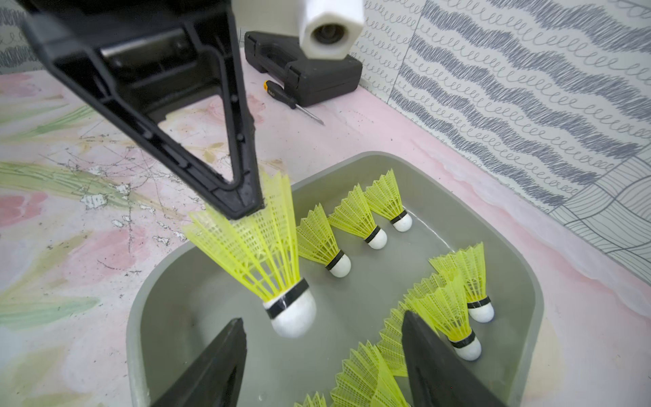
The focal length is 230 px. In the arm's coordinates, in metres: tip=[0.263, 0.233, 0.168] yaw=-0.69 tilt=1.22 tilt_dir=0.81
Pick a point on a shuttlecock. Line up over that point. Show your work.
Shuttlecock: pixel (252, 245)
Where the gripper would land: (289, 380)
Gap right in the image ≈ -0.037 m
Gap up in the image ≈ 0.032 m
Image right, in the arm's axes = (cos(yaw), sin(yaw)) = (cos(-0.69), sin(-0.69)) = (0.771, -0.637)
Image up, in the arm's axes = (-sin(yaw), cos(yaw)) = (0.637, 0.771)
Move = gap right * image right + gap up * image up = -0.037 * (0.771, -0.637) + 0.032 * (0.637, 0.771) = (-0.008, 0.048) m
New position = tip + move = (0.263, 0.233) + (-0.008, 0.048) = (0.255, 0.281) m
Distance to move = sqrt((-0.008)^2 + 0.048^2) = 0.049 m
Lined up to begin with (within 0.02 m)? 0.049 >= 0.02, so no
